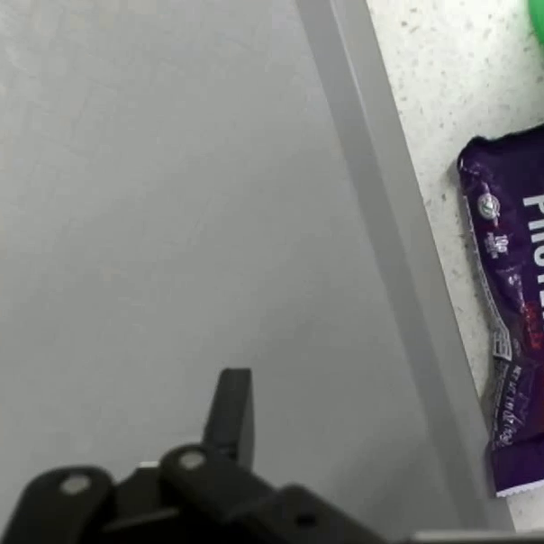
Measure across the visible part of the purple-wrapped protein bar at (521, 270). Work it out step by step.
True size ≈ 14.6 cm
Endpoints: (510, 133), (540, 486)
Apparent size = sqrt((540 - 510)^2 + (486 - 133)^2) = 354 px
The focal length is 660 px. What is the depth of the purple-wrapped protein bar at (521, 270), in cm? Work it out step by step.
Distance = focal length * true size / apparent size = 660 * 14.6 / 354 = 27.2 cm
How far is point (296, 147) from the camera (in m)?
0.242
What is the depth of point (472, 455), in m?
0.278
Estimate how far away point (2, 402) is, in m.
0.246
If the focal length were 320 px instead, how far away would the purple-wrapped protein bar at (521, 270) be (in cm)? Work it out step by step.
Distance = focal length * true size / apparent size = 320 * 14.6 / 354 = 13.2 cm
